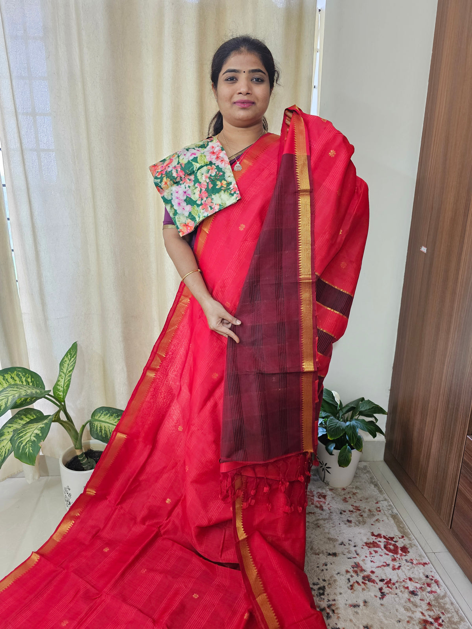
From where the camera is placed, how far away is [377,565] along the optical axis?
1.37 metres

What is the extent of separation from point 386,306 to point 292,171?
0.85 meters

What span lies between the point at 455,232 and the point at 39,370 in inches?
62.5

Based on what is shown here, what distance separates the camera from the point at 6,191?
1572mm

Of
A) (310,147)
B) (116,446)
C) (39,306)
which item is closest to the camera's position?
(310,147)

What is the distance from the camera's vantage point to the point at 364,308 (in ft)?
5.81

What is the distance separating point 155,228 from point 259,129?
1.99ft

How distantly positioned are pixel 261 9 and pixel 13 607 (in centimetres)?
195

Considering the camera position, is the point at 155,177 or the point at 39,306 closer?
the point at 155,177

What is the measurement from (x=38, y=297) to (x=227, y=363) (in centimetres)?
88

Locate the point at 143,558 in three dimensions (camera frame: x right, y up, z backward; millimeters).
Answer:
(-267, -704, -1274)

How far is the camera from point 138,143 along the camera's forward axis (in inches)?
62.8

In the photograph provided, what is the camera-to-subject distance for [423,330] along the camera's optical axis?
1.59 metres

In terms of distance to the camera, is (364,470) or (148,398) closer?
(148,398)

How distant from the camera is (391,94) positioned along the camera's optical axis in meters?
1.56

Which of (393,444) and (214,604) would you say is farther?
(393,444)

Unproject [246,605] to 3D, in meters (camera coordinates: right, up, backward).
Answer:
(0.03, -0.76, -1.15)

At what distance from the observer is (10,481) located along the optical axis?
1772 millimetres

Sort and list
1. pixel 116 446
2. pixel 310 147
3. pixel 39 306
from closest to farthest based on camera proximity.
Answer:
pixel 310 147, pixel 116 446, pixel 39 306

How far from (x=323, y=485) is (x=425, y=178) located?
122 cm

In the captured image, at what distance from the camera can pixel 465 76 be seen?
132 cm

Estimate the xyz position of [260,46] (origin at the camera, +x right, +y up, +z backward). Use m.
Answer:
(0.06, 0.69, -1.14)

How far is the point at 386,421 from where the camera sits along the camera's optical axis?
1.89 meters
